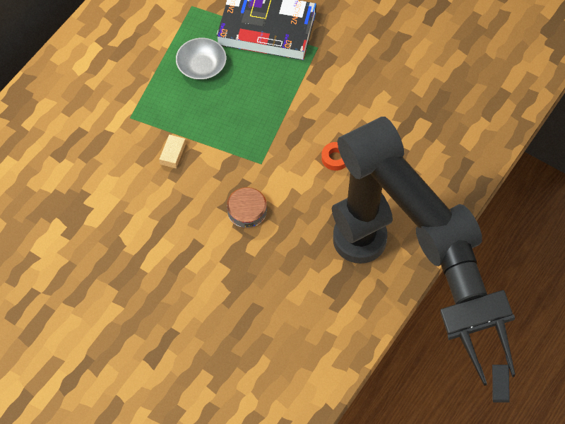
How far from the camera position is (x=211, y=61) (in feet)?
10.264

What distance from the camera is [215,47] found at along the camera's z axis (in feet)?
10.266

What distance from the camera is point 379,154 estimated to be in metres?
2.526

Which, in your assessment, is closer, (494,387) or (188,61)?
(494,387)

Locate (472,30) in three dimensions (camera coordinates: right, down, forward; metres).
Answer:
(0.441, -0.421, 3.170)

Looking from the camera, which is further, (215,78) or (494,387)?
(215,78)

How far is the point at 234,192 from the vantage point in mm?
2925

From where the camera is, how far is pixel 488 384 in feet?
12.171

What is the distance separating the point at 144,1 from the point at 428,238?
1036 millimetres

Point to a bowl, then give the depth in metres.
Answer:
[200,59], 3.131 metres

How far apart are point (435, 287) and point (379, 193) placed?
1.220 metres

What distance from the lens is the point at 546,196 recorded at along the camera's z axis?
3993 millimetres

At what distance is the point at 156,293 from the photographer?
112.16 inches

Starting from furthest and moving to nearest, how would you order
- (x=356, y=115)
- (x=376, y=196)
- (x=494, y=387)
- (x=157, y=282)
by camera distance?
1. (x=356, y=115)
2. (x=157, y=282)
3. (x=376, y=196)
4. (x=494, y=387)

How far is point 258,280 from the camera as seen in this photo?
2861 mm

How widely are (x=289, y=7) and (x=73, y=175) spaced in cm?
64.1

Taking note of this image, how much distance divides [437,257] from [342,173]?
0.470 m

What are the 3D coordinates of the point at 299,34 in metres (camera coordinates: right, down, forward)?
(0.038, -0.405, 3.124)
